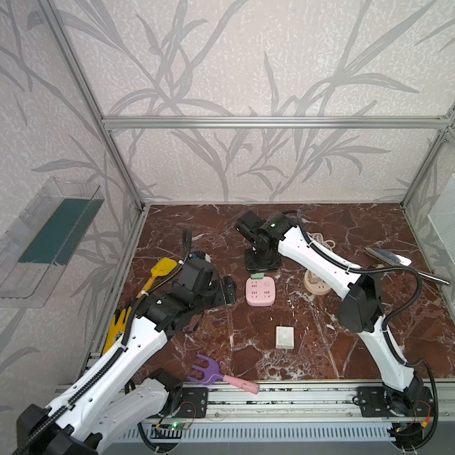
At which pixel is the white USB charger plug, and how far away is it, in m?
(284, 336), 0.844 m
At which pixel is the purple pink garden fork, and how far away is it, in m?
(212, 375), 0.780 m
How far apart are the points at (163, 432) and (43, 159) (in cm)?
78.9
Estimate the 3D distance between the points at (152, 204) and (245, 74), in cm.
69.6
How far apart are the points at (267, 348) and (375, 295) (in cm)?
41.1
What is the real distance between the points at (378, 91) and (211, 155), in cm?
63.2
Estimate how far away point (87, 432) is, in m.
0.408
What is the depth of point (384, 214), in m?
1.210
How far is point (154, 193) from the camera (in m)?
1.241
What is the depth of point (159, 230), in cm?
114.7
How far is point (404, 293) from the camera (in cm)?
97.0
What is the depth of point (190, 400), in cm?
75.2
